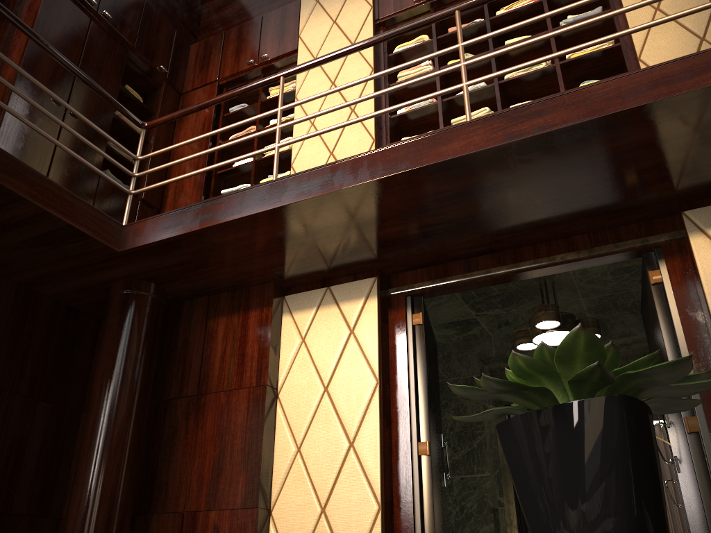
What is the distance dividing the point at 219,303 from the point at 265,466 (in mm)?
1025

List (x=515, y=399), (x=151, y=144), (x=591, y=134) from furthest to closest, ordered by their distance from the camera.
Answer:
(x=151, y=144), (x=591, y=134), (x=515, y=399)

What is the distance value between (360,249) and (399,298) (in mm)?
387

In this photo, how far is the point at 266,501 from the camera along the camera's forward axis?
304cm

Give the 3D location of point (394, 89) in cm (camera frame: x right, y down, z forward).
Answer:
(18, -83, 289)

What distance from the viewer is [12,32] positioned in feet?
12.7

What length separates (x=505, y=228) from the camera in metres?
3.01

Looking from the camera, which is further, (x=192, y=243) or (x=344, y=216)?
(x=192, y=243)

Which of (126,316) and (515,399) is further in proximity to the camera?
(126,316)

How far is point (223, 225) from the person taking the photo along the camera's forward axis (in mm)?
2988

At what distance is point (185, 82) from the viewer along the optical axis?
16.5ft

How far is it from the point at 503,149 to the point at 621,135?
45cm

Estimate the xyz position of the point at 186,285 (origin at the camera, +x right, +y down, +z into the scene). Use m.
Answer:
(-0.99, 0.11, 3.59)

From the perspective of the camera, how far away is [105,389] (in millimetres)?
3238

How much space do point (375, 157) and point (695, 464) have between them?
183 cm

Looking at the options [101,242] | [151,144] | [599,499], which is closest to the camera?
[599,499]

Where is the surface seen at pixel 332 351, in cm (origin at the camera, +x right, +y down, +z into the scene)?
(-12, 45, 326)

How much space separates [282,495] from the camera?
305cm

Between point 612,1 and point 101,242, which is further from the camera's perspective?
point 612,1

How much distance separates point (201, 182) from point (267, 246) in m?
1.50

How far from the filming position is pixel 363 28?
14.0 ft

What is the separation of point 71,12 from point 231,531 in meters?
3.44

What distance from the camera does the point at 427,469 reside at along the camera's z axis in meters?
2.96
